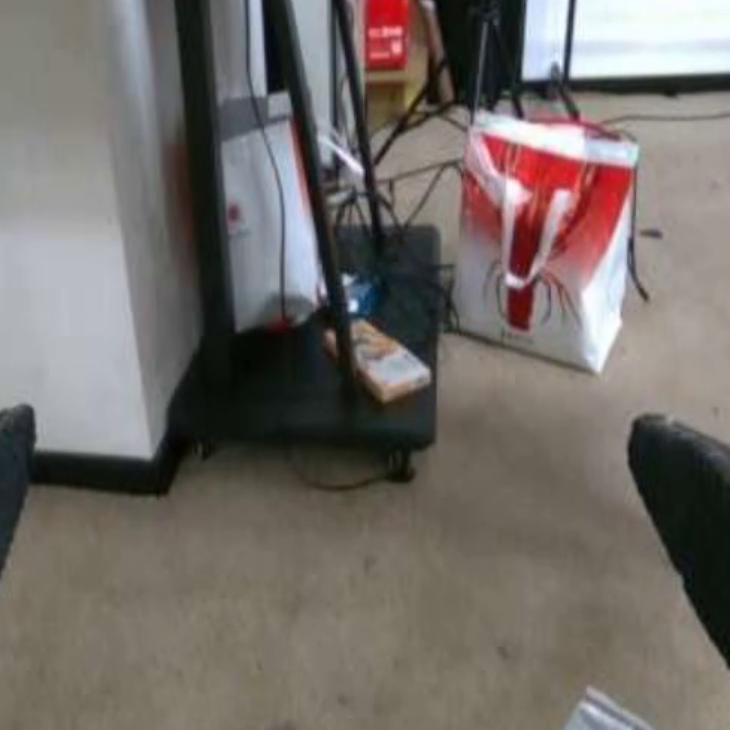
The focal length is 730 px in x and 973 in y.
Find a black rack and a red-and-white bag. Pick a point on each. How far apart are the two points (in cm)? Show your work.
Black rack: pixel (257, 385), depth ~ 115.9 cm
Red-and-white bag: pixel (545, 221), depth ~ 120.6 cm
Difference in the image plane ~ 52.1 cm
Depth difference = 120.6 - 115.9 = 4.7 cm
Straight-line distance = sqrt(difference in the image plane**2 + depth difference**2) = sqrt(52.1**2 + 4.7**2) = 52.3 cm
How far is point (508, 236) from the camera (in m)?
1.25
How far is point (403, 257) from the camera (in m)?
1.47
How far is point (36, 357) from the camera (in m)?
1.06
